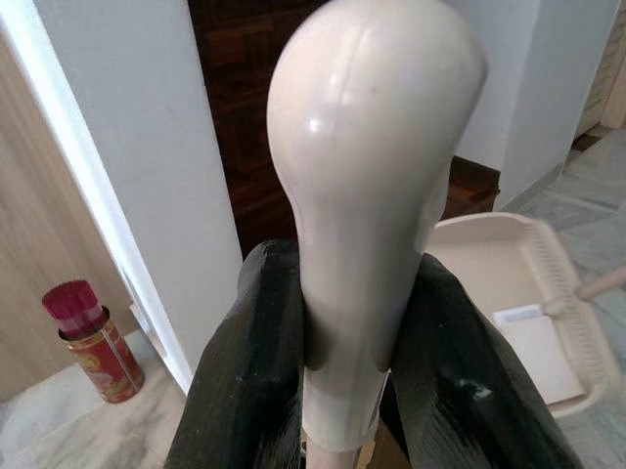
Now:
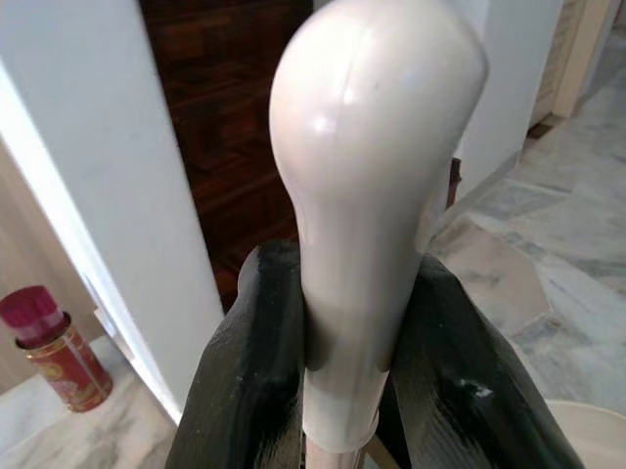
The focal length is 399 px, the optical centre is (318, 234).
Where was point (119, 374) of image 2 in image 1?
[151, 369]
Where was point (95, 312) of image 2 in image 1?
[131, 307]
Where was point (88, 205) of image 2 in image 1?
[133, 207]
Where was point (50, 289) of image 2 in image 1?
[91, 284]
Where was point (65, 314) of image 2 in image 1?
[104, 308]
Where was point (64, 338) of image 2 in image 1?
[102, 332]
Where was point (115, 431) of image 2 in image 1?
[145, 424]
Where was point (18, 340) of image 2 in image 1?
[60, 331]
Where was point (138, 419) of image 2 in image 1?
[167, 414]
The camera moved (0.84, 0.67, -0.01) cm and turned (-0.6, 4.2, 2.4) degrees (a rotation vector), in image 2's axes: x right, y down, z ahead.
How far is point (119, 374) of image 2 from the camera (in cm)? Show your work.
Same point in image 1: (151, 369)
Lens distortion: small
Without the rotation = (151, 369) rotated by (0.6, -4.2, -2.4) degrees = (122, 377)
Disparity in x = 122 - 119 = 3 px, too small to triangulate
Estimated depth ~ 99.0 cm
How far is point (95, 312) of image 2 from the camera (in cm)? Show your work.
Same point in image 1: (131, 307)
Lens distortion: small
Without the rotation = (131, 307) rotated by (0.6, -4.2, -2.4) degrees = (98, 314)
Disparity in x = 98 - 95 = 3 px, too small to triangulate
Estimated depth ~ 105.6 cm
